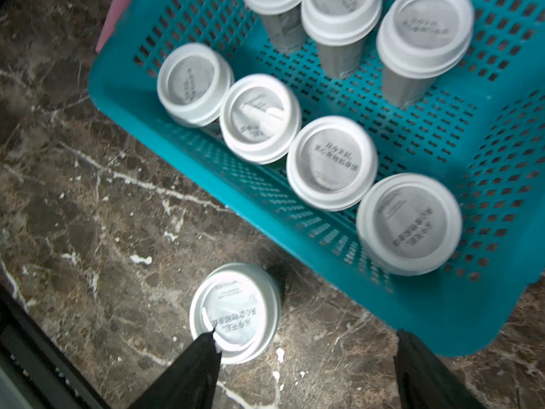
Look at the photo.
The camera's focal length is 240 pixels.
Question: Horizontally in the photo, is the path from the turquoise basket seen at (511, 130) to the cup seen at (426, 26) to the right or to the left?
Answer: left

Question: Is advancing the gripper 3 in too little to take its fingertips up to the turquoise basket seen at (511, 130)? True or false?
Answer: true

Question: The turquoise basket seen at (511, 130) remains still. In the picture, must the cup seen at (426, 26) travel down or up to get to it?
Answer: down

